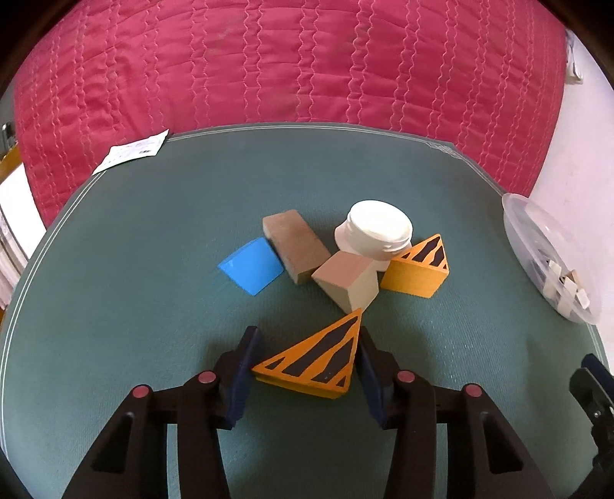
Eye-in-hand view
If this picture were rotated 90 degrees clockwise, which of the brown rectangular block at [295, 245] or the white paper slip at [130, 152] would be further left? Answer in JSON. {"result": "the brown rectangular block"}
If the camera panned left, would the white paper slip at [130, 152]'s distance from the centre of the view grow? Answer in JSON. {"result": "no"}
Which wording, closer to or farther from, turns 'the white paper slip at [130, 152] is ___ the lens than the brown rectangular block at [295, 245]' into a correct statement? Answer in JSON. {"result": "farther from"}
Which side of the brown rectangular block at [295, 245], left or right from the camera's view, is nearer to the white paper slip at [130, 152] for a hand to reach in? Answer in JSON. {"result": "left"}
